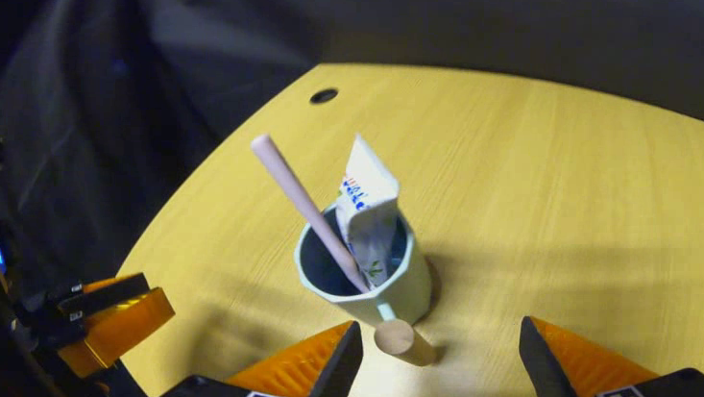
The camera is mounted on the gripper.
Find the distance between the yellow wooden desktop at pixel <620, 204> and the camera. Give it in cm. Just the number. 22.6
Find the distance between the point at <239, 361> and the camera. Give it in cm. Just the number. 26.0
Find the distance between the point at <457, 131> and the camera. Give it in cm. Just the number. 36.3
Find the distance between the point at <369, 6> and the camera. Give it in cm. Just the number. 35.7
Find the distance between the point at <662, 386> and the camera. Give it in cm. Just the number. 3.7
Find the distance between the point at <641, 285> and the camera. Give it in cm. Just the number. 17.1
